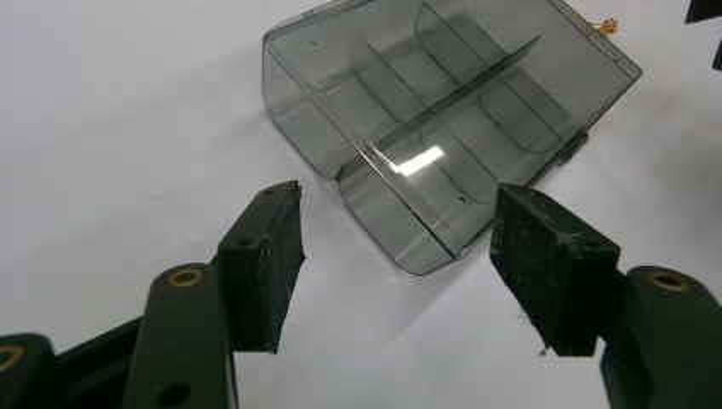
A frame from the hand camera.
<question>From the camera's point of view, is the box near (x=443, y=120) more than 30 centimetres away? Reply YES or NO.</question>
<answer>NO</answer>
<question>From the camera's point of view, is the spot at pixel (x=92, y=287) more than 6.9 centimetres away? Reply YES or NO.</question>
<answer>YES</answer>
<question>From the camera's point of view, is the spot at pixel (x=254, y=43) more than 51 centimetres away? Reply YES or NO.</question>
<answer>NO</answer>
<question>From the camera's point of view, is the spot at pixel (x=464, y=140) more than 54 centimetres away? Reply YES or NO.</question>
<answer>NO</answer>
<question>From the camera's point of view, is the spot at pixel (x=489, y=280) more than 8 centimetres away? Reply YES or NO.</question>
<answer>YES</answer>
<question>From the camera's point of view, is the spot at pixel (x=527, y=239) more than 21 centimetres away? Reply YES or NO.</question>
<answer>NO</answer>
